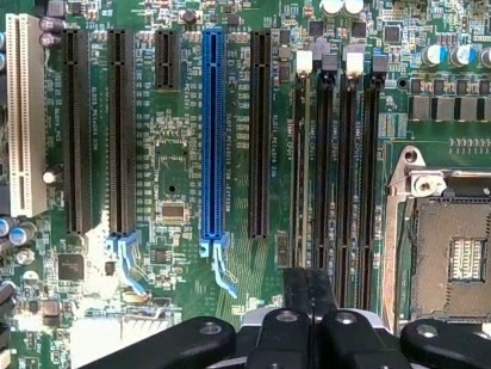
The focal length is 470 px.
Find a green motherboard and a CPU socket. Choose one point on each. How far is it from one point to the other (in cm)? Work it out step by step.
Green motherboard: pixel (174, 157), depth ≈ 21.1 cm
CPU socket: pixel (471, 239), depth ≈ 21.2 cm
Offset in the image plane ≈ 13.9 cm
Depth offset = 21.2 - 21.1 = 0.1 cm
Straight-line distance = √(offset in the image plane² + depth offset²) = √(13.9² + 0.1²) = 13.9 cm
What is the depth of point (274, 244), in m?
0.214
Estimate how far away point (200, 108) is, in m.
0.205
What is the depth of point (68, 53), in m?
0.198
